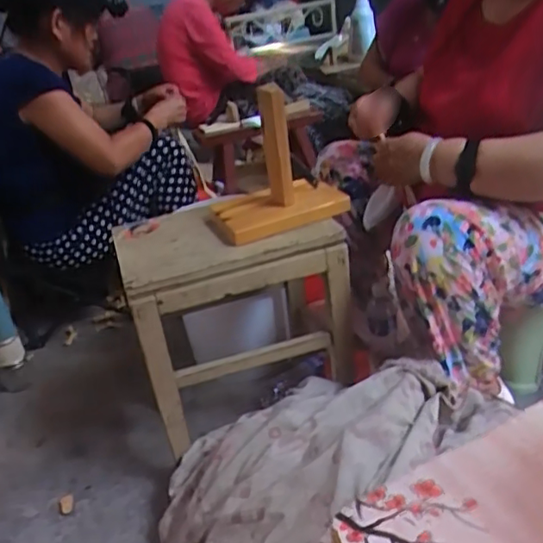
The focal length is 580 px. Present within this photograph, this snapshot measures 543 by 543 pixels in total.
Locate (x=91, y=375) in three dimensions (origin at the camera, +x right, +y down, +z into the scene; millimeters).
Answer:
(-467, 270, 1500)

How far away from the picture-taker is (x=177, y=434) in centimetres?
104.4

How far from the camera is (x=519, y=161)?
0.888m

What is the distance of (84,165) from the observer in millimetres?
1410

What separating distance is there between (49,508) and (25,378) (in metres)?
0.436

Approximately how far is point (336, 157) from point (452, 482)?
3.118ft

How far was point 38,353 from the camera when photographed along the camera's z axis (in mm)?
1620

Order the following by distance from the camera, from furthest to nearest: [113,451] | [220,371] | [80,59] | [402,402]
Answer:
[80,59] > [113,451] > [220,371] > [402,402]

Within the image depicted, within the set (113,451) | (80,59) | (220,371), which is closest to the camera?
(220,371)

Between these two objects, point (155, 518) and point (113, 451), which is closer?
point (155, 518)

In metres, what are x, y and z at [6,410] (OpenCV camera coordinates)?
(-0.664, 0.349, 1.447)

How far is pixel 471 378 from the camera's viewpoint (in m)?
0.983

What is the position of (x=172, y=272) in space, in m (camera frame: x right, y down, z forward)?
(-0.155, 0.002, 0.909)

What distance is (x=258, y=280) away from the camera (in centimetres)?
94.9

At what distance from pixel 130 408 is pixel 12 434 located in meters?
0.269

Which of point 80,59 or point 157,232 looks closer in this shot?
point 157,232

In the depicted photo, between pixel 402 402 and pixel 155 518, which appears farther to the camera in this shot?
pixel 155 518

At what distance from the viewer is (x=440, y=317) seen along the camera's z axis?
2.931 ft

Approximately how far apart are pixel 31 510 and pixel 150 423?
11.48 inches

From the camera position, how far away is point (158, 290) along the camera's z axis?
0.897 meters

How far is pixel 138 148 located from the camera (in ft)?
4.807

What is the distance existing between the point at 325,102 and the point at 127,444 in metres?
1.628

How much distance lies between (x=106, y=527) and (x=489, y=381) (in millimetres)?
755
